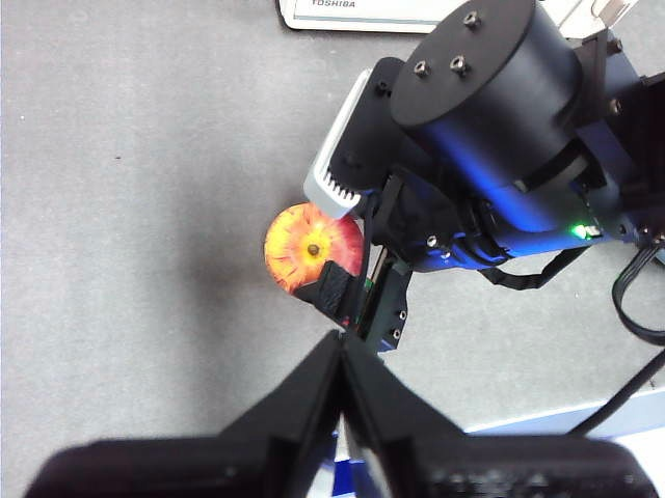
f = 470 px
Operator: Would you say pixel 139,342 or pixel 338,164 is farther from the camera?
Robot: pixel 139,342
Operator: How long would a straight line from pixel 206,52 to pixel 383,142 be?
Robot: roughly 0.287 meters
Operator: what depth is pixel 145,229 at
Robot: roughly 0.372 meters
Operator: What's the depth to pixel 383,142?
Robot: roughly 0.229 meters
